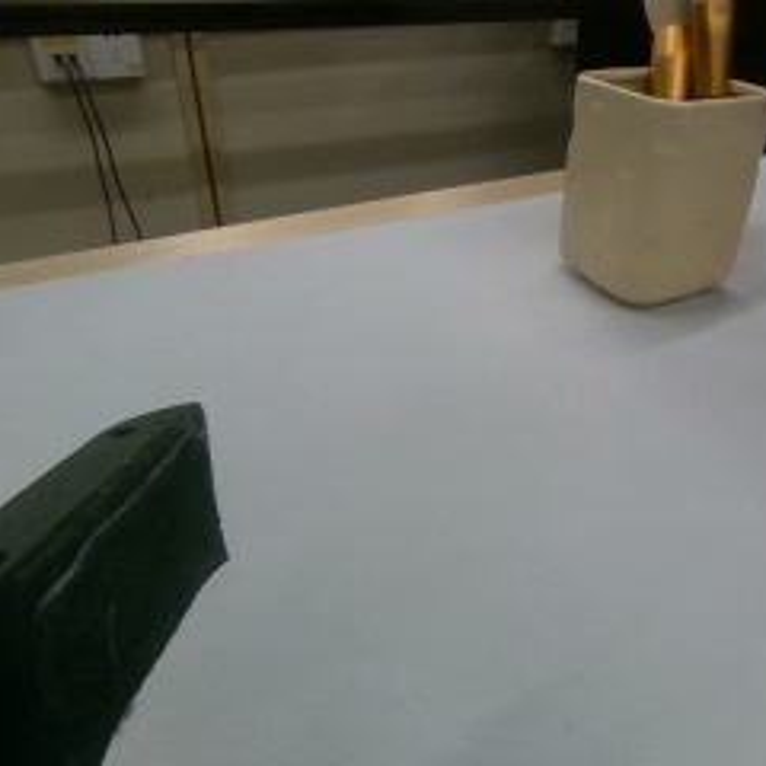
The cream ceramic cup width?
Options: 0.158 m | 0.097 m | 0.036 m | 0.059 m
0.097 m
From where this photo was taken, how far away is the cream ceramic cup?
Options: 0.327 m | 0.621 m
0.327 m
